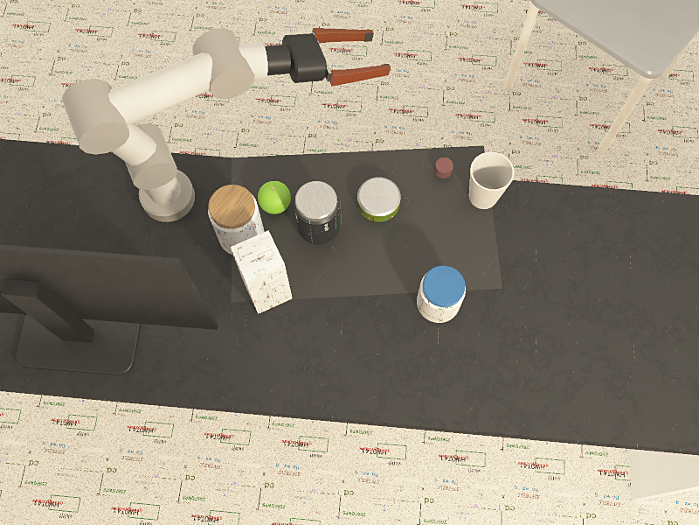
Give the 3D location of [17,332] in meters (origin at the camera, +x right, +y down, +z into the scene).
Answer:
(-0.624, 0.132, 1.448)

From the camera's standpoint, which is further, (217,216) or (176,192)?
(176,192)

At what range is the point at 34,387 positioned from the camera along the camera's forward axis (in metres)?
1.41

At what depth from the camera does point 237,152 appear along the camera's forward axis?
8.331ft

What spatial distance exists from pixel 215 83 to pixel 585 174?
1576 millimetres

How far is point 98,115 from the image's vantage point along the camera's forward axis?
1.18 meters

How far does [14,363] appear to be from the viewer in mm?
1427

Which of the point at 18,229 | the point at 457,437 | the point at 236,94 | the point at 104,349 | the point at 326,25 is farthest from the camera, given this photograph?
the point at 326,25

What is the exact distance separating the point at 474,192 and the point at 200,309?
1.879ft

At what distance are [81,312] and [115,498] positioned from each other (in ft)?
3.31

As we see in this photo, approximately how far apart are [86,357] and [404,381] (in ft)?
1.92

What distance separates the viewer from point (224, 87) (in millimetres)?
1304

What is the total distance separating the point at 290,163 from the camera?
157.4cm

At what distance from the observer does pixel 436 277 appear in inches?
54.11

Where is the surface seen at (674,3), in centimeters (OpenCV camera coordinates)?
(92.2, -73.4, 218.6)

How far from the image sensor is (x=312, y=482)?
216.8 centimetres

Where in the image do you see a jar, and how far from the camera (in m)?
[440, 294], 1.363 m

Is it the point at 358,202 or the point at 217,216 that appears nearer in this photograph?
the point at 217,216
